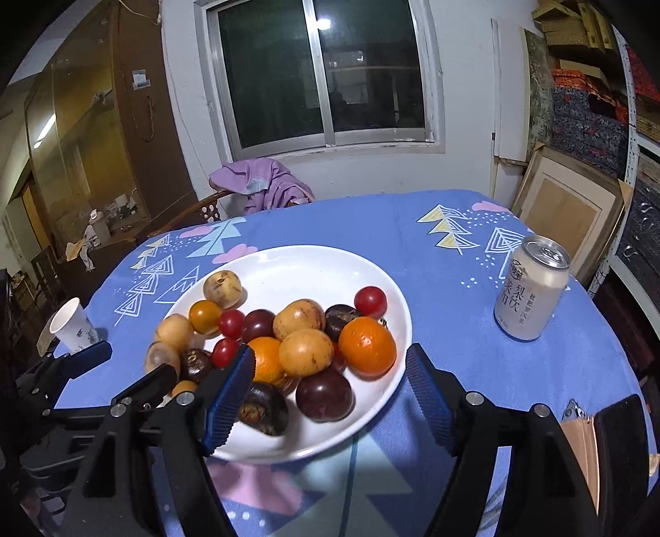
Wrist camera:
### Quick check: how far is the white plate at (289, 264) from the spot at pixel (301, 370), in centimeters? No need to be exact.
Approx. 18 centimeters.

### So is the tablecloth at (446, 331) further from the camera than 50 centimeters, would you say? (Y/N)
N.

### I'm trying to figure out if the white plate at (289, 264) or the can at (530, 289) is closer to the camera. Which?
The can.

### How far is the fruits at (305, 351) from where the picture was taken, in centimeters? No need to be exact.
Approx. 16 centimeters.

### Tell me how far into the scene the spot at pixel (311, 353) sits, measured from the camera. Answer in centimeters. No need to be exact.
Approx. 16 centimeters.

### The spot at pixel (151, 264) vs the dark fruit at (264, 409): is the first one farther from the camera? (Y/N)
Y.

